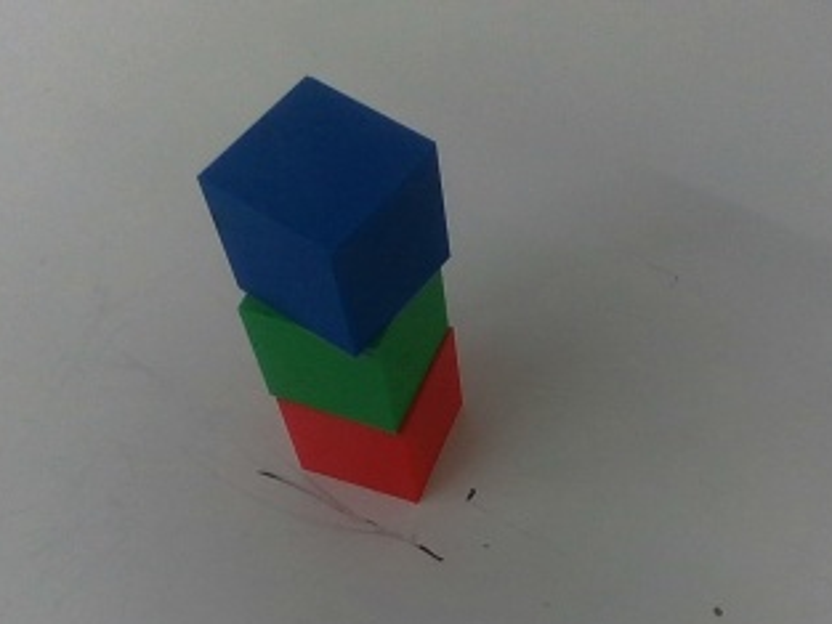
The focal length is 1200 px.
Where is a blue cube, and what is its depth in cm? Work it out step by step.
Pixel: (322, 197)
Edge pixels: (248, 133), (419, 289)
Size in the image = √((419 − 248)² + (289 − 133)²) = 231 px
Actual size ≈ 6.8 cm
Distance from the camera = focal length × actual size / size in the image = 1200 × 6.8 / 231 = 35.3 cm
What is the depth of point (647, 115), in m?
0.574
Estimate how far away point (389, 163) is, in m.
0.348
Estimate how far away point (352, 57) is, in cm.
61.0
